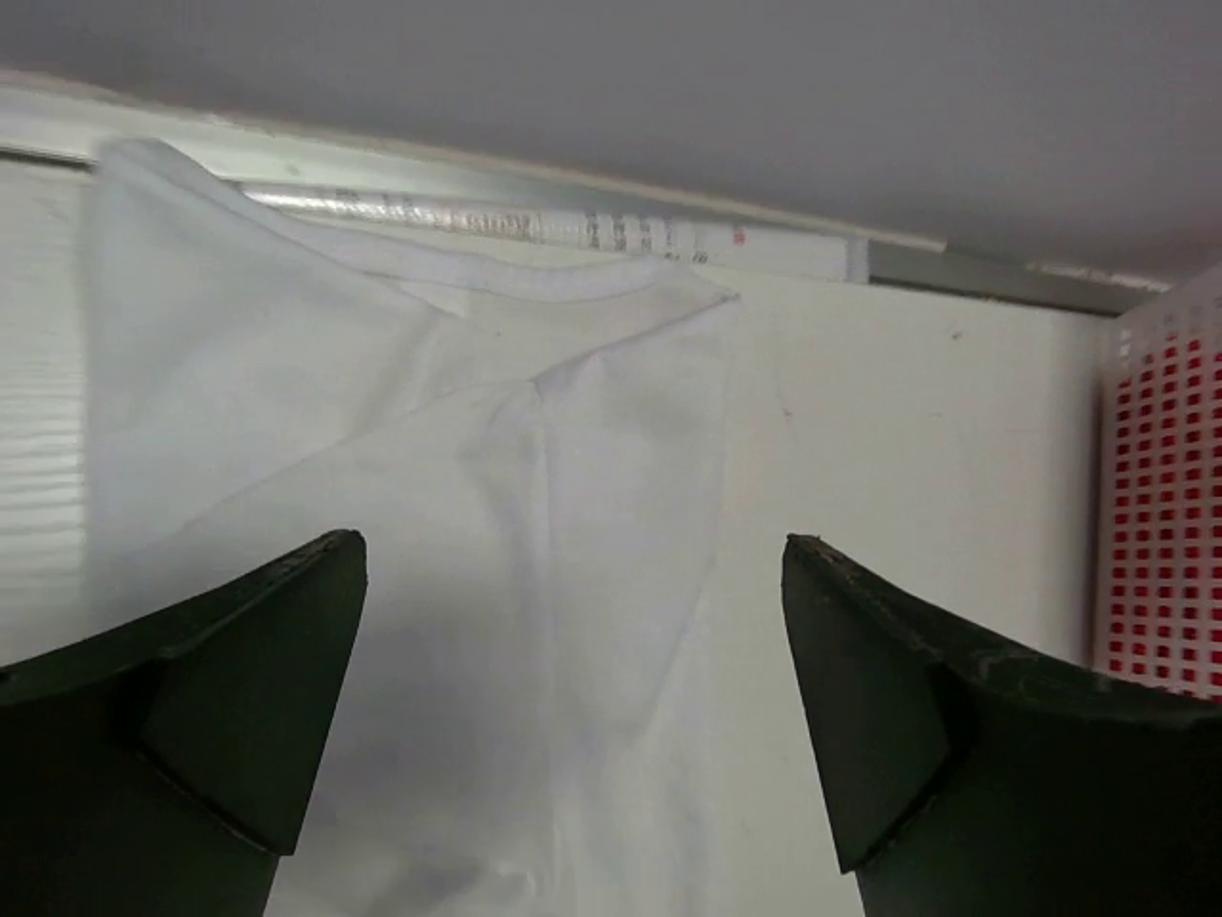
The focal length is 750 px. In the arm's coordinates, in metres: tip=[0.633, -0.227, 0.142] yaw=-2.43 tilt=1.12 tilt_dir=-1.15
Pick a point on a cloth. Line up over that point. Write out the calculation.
Cloth: pixel (510, 428)
Going straight down, the gripper lands at: (403, 561)
Gap right in the picture ≈ 0.037 m
Gap up in the picture ≈ 0.049 m
Picture right, in the arm's axes = (cos(yaw), sin(yaw)) = (cos(-2.43), sin(-2.43)) = (-0.757, -0.653)
Picture up, in the arm's axes = (-sin(yaw), cos(yaw)) = (0.653, -0.757)
Move = gap right * picture right + gap up * picture up = 0.037 * (-0.757, -0.653) + 0.049 * (0.653, -0.757) = (0.004, -0.061) m
New position = tip + move = (0.633, -0.227) + (0.004, -0.061) = (0.637, -0.288) m
Distance to move = sqrt(0.004^2 + (-0.061)^2) = 0.061 m
Already lined up (within 0.02 m)? 0.061 >= 0.02, so no
